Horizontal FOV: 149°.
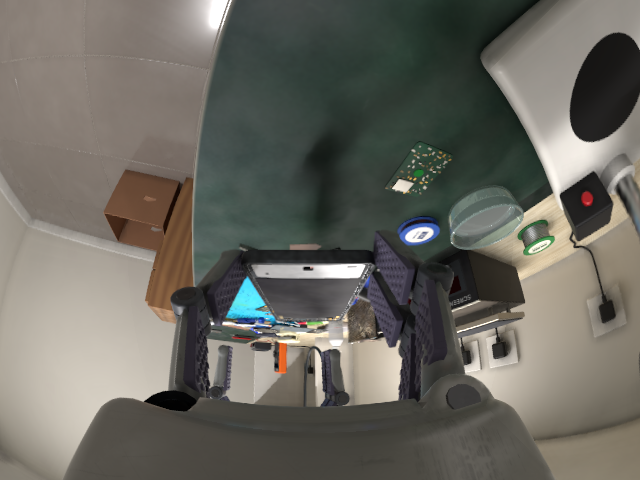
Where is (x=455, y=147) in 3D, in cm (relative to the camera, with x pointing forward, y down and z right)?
(14.7, -6.6, 9.6)

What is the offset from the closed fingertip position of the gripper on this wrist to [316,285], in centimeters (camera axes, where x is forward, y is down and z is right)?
(2.9, 1.0, 0.4)

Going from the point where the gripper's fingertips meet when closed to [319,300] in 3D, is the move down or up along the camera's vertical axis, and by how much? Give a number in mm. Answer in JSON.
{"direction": "down", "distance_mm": 28}

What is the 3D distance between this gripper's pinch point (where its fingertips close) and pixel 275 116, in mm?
94

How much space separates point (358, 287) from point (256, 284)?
0.068 m

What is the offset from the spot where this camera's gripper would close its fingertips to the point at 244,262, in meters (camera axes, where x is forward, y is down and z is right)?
(-0.004, -0.008, -0.034)

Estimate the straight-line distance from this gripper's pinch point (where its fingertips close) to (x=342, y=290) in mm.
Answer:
48

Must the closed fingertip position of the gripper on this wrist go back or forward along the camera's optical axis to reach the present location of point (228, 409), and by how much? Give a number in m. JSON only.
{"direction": "back", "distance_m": 0.093}

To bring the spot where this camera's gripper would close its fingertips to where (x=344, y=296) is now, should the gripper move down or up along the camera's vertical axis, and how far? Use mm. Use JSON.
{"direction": "down", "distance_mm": 23}

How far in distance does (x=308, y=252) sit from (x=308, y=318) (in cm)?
14.6

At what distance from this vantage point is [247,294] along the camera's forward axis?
0.424 meters

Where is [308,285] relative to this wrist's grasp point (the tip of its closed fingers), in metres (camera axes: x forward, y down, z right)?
(0.029, 0.010, -0.001)

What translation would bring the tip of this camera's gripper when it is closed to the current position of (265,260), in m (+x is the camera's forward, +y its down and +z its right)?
(-0.004, -0.009, -0.022)

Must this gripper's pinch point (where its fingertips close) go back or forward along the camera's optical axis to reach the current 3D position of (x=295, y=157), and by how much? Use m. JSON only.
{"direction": "forward", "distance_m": 0.031}

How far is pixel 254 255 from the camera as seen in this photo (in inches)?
4.95

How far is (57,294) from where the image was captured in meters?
1.246

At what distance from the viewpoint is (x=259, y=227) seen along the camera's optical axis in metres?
0.235

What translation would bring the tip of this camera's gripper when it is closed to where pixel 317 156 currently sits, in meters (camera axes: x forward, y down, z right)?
(0.031, -0.076, 0.005)

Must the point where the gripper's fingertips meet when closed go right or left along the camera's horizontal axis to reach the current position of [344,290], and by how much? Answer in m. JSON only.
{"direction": "right", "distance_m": 0.023}
